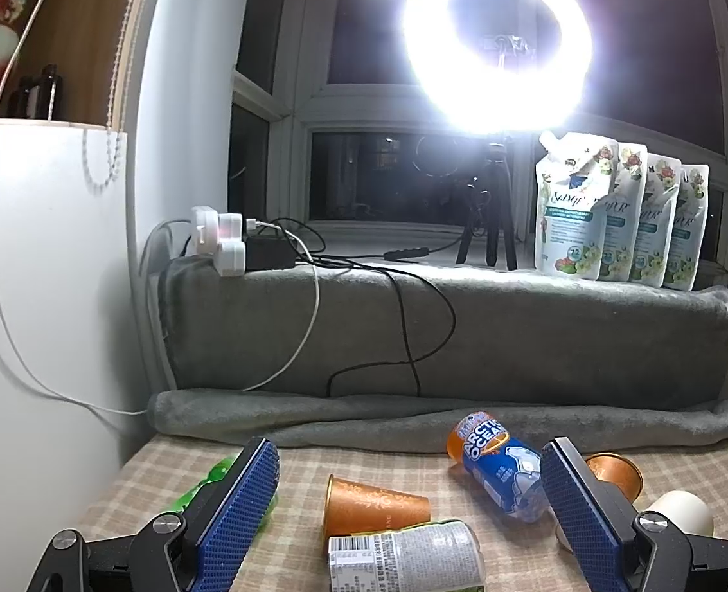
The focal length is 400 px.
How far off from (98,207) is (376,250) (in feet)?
2.741

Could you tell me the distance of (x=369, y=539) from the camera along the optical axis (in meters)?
0.222

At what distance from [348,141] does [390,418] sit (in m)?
0.980

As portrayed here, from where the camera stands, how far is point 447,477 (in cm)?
39.0

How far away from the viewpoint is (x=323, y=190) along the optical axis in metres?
1.237

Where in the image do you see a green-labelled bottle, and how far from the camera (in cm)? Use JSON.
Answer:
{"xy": [405, 578], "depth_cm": 19.1}

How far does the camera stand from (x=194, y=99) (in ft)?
1.896

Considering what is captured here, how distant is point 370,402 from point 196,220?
0.300m

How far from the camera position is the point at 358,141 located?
3.890 ft

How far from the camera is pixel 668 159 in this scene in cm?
47.5

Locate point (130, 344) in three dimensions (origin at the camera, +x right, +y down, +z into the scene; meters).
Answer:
(-0.332, 0.059, 0.488)

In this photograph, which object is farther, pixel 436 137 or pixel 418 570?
pixel 436 137

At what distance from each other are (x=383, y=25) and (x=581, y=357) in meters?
1.147

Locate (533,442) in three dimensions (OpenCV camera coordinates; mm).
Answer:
(199, 171, 413)

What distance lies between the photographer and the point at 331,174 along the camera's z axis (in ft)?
4.018

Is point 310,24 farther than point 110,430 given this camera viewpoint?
Yes

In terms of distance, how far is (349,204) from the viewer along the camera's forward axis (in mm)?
1249

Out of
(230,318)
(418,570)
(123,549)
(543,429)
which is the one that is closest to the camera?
(123,549)
